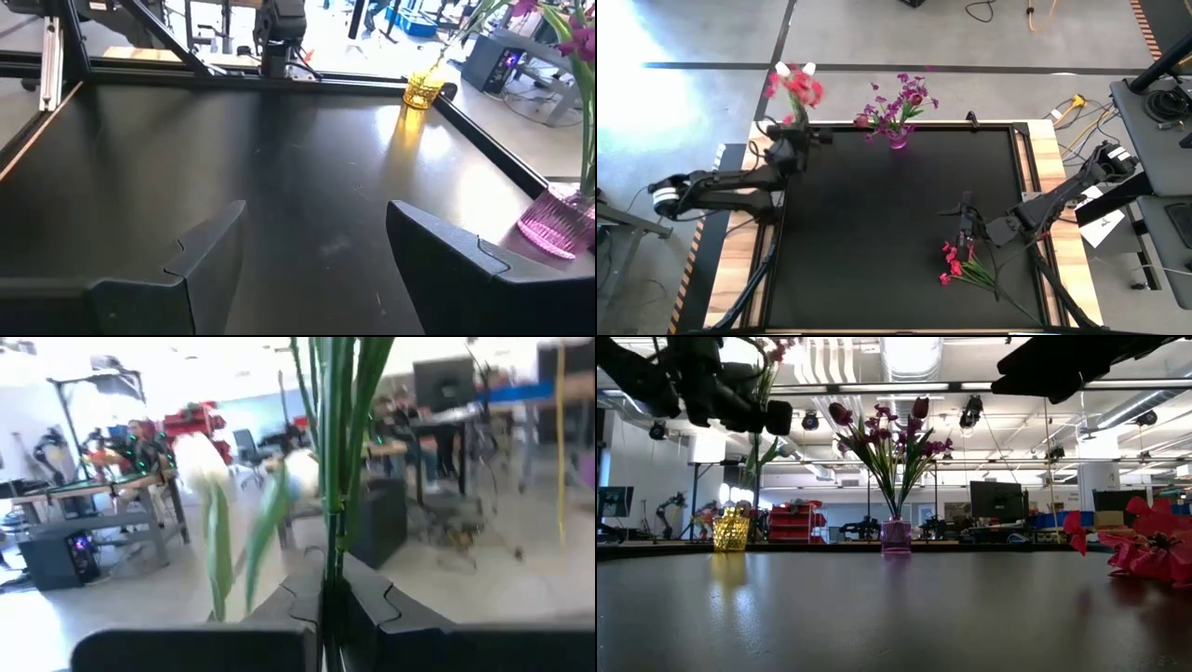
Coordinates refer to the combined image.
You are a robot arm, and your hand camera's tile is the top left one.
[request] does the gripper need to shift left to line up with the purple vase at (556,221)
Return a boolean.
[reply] false
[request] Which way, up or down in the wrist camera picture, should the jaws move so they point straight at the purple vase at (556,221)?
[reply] down
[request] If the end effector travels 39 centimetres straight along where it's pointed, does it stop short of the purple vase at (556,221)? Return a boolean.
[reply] false
